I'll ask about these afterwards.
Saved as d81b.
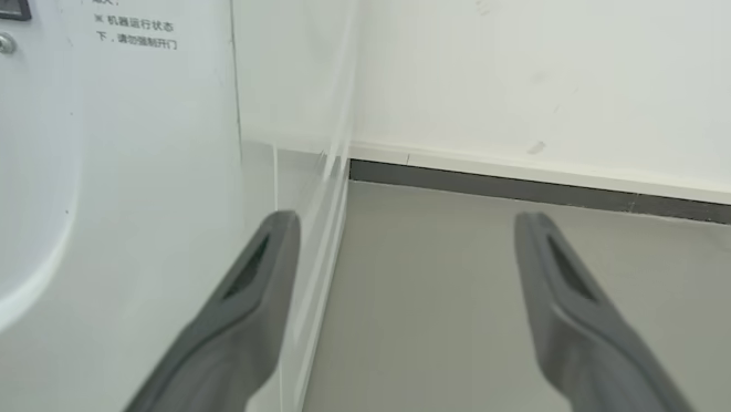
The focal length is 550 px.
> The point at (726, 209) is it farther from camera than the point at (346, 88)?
Yes
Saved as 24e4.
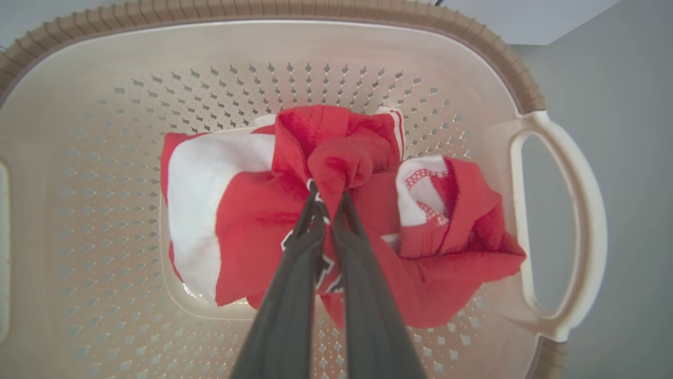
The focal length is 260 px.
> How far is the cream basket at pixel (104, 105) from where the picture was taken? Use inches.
7.0
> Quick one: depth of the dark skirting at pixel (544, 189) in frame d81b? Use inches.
36.5
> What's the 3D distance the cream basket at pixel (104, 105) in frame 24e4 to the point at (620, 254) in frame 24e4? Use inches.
21.7
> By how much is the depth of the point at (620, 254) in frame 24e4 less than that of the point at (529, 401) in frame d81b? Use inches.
13.3
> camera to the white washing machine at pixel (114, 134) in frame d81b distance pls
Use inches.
9.2
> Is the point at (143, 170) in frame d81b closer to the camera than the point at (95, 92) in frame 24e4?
No
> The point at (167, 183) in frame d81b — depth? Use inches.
9.7
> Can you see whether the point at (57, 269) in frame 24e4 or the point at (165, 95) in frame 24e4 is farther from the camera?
point at (165, 95) in frame 24e4
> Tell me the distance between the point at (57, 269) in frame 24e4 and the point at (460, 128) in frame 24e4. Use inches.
11.2
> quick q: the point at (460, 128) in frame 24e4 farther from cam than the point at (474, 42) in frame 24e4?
Yes
